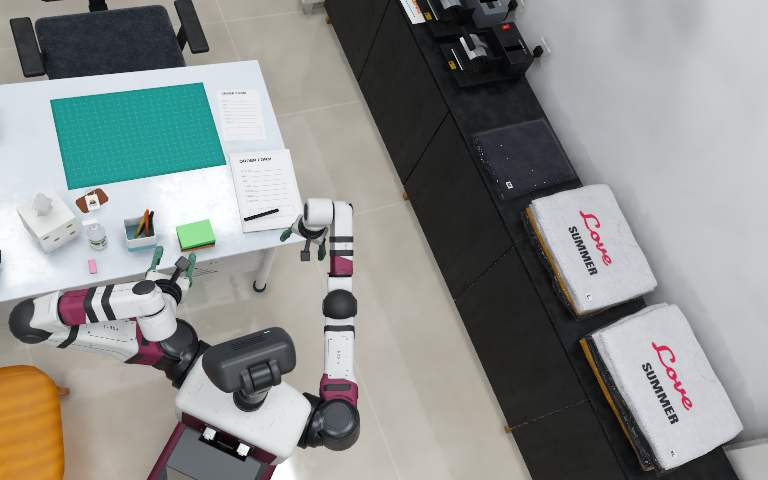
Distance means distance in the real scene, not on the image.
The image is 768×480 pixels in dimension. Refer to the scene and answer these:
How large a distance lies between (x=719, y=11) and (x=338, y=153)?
1792mm

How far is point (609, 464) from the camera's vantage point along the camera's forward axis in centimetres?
233.6

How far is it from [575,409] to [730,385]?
1.819 feet

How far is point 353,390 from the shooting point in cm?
155.4

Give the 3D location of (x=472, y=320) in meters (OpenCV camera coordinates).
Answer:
(0.383, 0.348, 2.965)

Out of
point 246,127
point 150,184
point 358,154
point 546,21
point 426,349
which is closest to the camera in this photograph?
point 150,184

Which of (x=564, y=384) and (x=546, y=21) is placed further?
(x=546, y=21)

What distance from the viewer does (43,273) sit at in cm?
202.2

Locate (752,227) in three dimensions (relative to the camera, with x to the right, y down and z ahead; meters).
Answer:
(1.177, -0.040, 2.189)

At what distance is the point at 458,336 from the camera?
312.9 cm

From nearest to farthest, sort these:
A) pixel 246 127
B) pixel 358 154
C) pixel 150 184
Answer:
1. pixel 150 184
2. pixel 246 127
3. pixel 358 154

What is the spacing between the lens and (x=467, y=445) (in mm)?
2933

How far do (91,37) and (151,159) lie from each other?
709 mm

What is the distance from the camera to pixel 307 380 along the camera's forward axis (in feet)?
9.390

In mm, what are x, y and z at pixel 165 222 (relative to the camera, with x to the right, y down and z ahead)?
(-697, -56, 2187)

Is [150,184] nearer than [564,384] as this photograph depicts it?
Yes

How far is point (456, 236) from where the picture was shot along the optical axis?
290.7 centimetres

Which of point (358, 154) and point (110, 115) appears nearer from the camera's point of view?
point (110, 115)

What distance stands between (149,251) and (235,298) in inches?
32.34

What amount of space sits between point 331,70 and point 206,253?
1674 millimetres

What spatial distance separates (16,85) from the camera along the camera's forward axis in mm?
2240

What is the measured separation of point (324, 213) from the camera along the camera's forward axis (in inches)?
65.79

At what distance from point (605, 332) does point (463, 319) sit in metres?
0.833
